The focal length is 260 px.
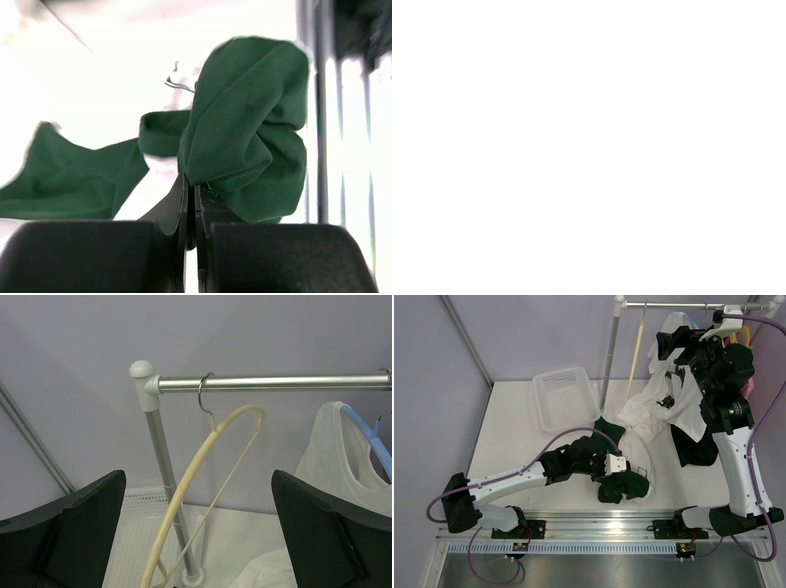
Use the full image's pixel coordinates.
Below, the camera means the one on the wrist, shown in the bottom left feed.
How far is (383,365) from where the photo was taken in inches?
17.35

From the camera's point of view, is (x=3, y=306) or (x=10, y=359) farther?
(x=10, y=359)

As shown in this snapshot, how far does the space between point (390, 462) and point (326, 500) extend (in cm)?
22.0

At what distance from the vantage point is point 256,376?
281mm

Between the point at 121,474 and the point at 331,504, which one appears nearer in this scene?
the point at 331,504

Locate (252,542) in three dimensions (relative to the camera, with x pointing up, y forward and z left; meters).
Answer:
(-0.279, 0.702, -0.156)

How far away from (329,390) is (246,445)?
381 mm

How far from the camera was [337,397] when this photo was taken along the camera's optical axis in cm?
49.7

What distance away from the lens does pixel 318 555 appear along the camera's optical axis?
3.61 inches

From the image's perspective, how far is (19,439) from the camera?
84.8 cm

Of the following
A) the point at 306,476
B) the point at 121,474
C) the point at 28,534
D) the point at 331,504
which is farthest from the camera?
the point at 306,476

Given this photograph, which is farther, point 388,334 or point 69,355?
point 69,355

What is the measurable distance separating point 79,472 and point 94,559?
0.92 metres

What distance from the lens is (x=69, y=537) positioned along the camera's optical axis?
0.09 metres

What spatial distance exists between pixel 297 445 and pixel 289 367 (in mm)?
188

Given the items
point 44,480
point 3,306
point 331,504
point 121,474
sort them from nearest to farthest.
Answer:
point 331,504, point 121,474, point 3,306, point 44,480

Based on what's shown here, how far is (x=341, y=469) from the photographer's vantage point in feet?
1.23

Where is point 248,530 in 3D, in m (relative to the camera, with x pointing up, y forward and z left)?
(-0.256, 0.732, -0.151)

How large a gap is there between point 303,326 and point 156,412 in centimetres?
30.4

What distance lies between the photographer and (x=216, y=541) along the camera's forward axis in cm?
72.8

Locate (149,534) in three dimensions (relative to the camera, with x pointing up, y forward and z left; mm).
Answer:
(-283, 785, 140)

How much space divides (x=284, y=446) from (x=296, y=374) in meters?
0.36

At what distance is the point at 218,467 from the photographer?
0.71 meters
